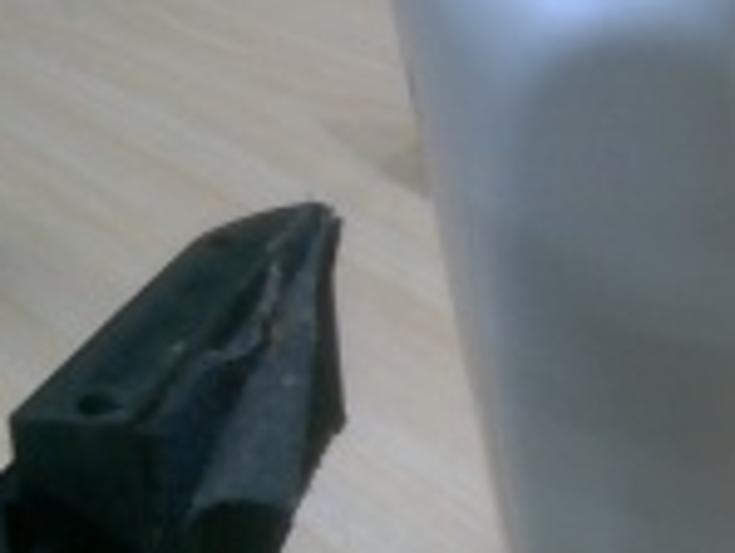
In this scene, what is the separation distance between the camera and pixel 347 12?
20.91 inches

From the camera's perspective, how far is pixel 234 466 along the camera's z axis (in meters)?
0.081

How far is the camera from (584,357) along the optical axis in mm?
123

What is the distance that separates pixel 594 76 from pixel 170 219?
342 mm

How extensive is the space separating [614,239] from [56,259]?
0.339 m

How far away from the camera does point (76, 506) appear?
0.072 metres

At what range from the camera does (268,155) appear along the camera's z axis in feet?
1.464

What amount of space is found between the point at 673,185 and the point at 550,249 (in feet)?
0.049

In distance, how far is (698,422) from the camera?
0.129 metres

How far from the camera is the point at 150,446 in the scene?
7.0 cm

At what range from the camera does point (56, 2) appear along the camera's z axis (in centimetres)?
60.2

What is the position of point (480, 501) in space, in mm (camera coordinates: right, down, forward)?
(31, 60, 293)

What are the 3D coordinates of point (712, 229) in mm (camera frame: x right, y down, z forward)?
(36, -5, 110)

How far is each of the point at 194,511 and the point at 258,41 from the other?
467 millimetres

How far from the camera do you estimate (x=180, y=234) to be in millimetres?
417

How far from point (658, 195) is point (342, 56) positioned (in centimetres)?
40.4

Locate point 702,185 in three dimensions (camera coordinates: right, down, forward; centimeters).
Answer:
(3.4, -0.9, 10.5)
